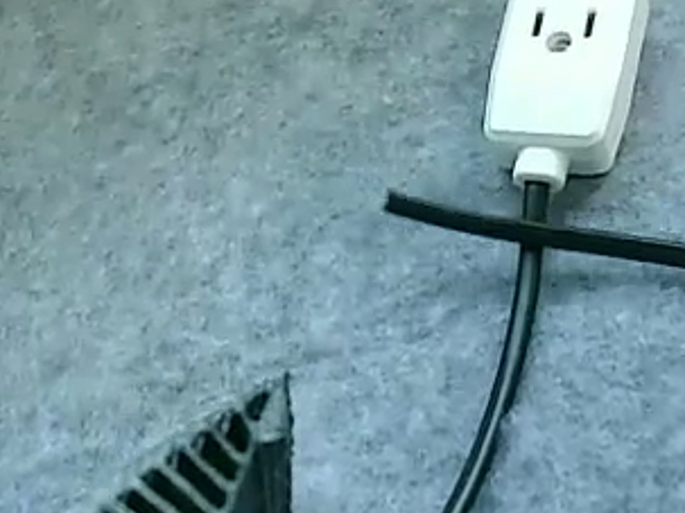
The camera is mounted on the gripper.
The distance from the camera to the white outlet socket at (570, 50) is 22.8 centimeters.
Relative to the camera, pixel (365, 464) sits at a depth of 21.1 centimeters.
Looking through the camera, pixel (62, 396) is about 24.4 centimeters away.
